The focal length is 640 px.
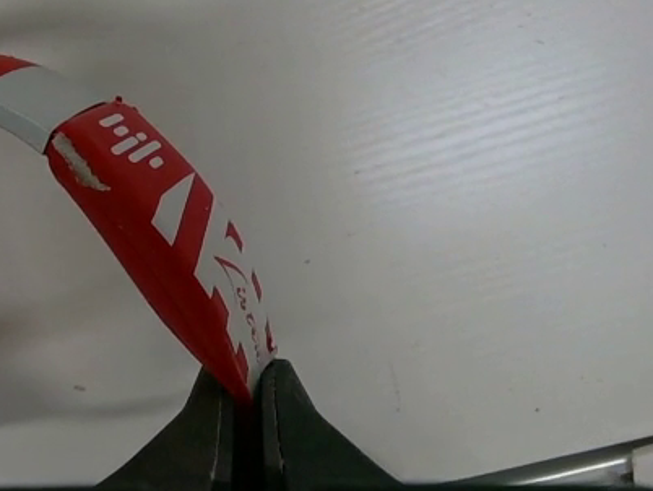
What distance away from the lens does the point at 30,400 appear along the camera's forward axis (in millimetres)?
266

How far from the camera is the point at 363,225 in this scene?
0.773 ft

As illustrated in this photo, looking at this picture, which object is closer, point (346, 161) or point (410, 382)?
point (346, 161)

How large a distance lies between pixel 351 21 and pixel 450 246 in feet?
0.292

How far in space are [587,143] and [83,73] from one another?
0.555 feet

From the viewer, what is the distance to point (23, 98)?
104 millimetres

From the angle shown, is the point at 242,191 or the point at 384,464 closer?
the point at 242,191

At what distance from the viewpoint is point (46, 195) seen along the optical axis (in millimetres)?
221

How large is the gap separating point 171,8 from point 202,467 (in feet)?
0.514

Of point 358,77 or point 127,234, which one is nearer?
point 127,234

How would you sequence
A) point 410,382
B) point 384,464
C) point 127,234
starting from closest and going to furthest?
point 127,234 → point 410,382 → point 384,464

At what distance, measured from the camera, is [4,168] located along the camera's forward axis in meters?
0.215

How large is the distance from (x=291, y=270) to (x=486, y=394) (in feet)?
0.343

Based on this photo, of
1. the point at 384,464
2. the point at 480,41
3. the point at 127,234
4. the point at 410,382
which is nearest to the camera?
the point at 127,234

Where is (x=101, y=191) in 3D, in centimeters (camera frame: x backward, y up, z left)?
(-10.4, 0.9, 3.7)

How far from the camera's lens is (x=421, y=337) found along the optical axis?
26.2cm

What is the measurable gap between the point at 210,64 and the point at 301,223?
0.064 metres

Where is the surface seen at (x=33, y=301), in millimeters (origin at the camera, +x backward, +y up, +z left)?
(-242, -22, 116)

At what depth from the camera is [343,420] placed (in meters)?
0.282

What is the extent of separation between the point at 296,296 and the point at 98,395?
0.100m

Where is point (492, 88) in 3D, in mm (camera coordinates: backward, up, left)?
(-215, 50, -53)

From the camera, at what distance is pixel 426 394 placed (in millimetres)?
277

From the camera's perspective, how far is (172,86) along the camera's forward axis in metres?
0.206
